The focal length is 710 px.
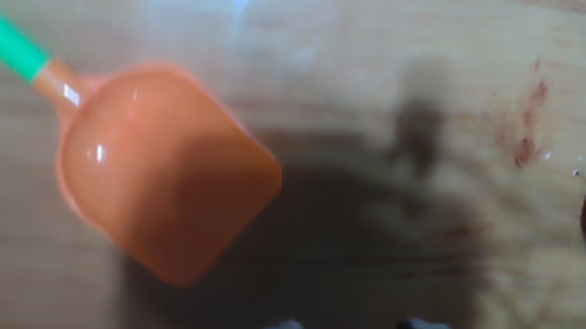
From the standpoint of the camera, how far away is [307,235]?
0.431 meters

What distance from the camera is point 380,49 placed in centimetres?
41.3

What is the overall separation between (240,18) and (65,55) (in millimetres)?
101

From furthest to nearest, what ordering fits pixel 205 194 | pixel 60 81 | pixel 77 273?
pixel 77 273 → pixel 205 194 → pixel 60 81

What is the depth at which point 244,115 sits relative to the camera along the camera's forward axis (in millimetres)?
414

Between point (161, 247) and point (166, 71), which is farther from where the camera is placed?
point (161, 247)

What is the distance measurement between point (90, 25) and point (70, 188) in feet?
0.302

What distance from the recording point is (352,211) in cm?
43.0

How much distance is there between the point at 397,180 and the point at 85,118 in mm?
184

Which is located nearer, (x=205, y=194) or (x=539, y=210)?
(x=205, y=194)

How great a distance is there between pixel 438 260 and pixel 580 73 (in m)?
0.134

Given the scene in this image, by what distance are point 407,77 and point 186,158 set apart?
0.134 meters

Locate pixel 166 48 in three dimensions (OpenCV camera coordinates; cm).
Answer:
(-7.2, -6.6, 40.1)

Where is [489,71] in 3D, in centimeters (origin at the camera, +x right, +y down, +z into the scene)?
(11.1, -5.3, 42.1)

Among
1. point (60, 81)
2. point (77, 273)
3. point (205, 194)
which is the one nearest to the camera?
point (60, 81)

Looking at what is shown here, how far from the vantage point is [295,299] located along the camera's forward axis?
0.439m

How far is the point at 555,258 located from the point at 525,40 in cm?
13.3

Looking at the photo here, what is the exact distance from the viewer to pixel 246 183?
0.384m

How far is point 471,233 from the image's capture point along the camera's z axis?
1.442ft

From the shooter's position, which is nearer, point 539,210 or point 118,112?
point 118,112

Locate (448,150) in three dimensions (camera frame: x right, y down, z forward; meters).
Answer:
(0.090, -0.008, 0.428)

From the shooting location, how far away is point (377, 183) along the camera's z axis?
42.8 centimetres

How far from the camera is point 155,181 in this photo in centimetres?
39.8
